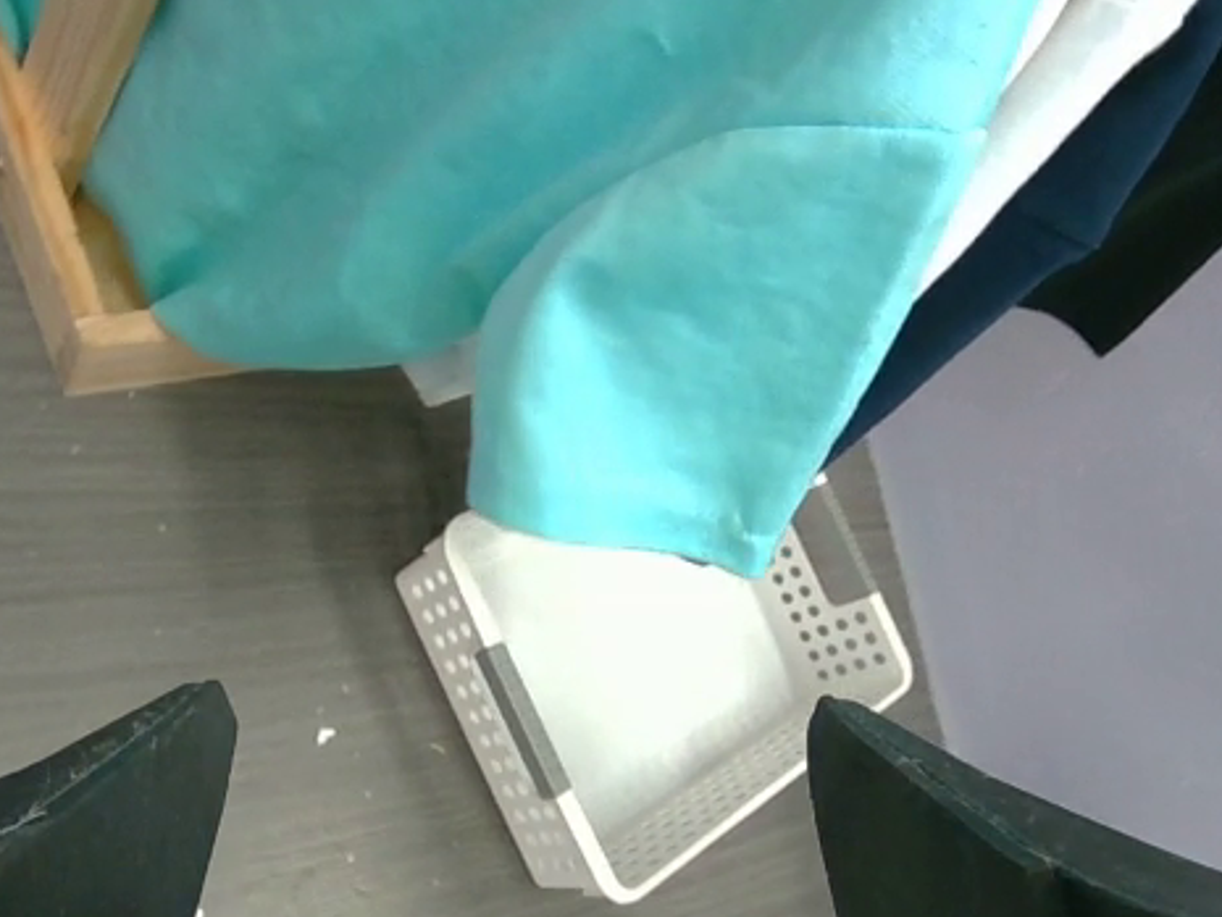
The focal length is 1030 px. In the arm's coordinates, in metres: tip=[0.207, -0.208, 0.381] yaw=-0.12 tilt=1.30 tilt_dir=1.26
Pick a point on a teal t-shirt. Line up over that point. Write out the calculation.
Teal t-shirt: at (676, 179)
Spot straight below the gripper: (54, 888)
Error right in the picture ~ 0.060 m
Error up in the picture ~ 0.148 m
Picture right, in the arm's axes = (cos(yaw), sin(yaw)) = (cos(-0.12), sin(-0.12)) = (0.993, -0.120)
Picture up, in the arm's axes = (-sin(yaw), cos(yaw)) = (0.120, 0.993)
Move = error right * picture right + error up * picture up = 0.060 * (0.993, -0.120) + 0.148 * (0.120, 0.993) = (0.077, 0.140) m
Target = tip + move = (0.207, -0.208) + (0.077, 0.140) = (0.284, -0.068) m
Distance to move = sqrt(0.077**2 + 0.140**2) = 0.160 m
Lined up before the move (within 0.02 m)? 0.160 >= 0.02, so no
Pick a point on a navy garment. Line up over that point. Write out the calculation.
Navy garment: at (1068, 206)
Spot straight below the gripper: (54, 888)
Error right in the picture ~ 0.188 m
Error up in the picture ~ 0.181 m
Picture right, in the arm's axes = (cos(yaw), sin(yaw)) = (cos(-0.12), sin(-0.12)) = (0.993, -0.120)
Picture up, in the arm's axes = (-sin(yaw), cos(yaw)) = (0.120, 0.993)
Move = error right * picture right + error up * picture up = 0.188 * (0.993, -0.120) + 0.181 * (0.120, 0.993) = (0.208, 0.157) m
Target = tip + move = (0.207, -0.208) + (0.208, 0.157) = (0.415, -0.051) m
Distance to move = sqrt(0.208**2 + 0.157**2) = 0.261 m
Lined up before the move (within 0.02 m)? 0.261 >= 0.02, so no
